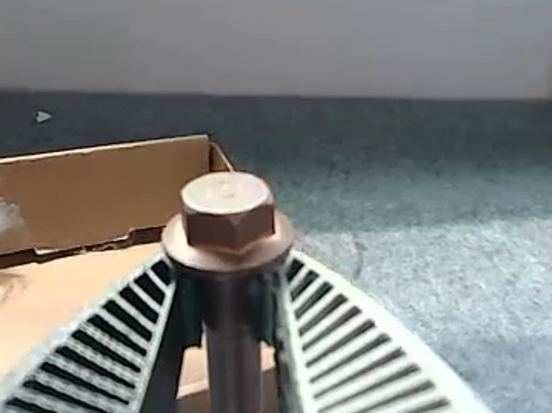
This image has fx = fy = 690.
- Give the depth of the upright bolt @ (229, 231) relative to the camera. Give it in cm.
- 11.4 cm.
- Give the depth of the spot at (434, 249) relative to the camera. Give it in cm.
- 44.8 cm.
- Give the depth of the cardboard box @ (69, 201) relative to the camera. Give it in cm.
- 35.7 cm.
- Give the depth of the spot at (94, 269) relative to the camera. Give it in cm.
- 36.6 cm.
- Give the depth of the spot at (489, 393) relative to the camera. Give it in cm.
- 36.8 cm.
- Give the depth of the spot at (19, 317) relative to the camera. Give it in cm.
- 33.3 cm.
